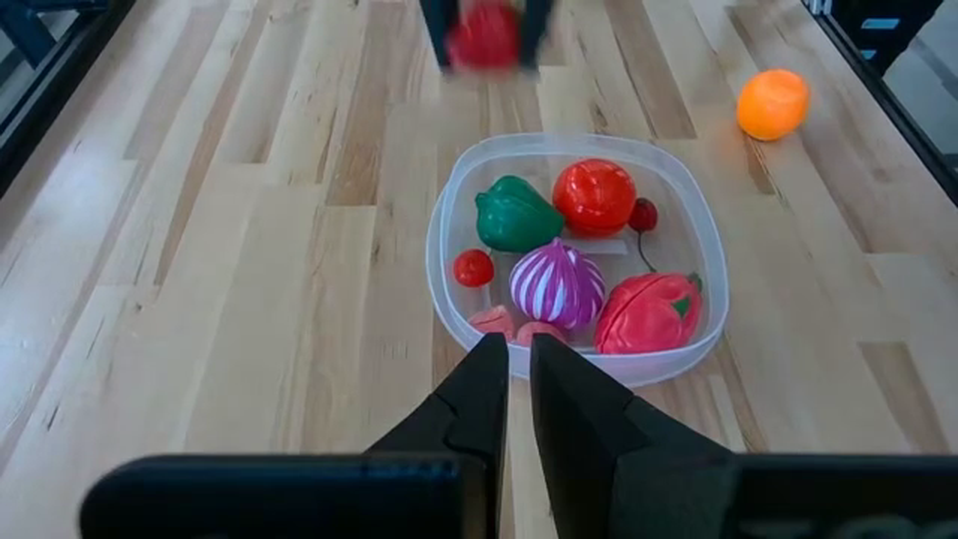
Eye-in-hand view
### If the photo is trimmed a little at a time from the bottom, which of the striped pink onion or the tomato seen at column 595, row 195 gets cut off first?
the striped pink onion

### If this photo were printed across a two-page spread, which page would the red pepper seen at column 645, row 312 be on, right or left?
right

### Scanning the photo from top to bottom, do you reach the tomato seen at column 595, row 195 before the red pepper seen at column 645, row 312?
yes

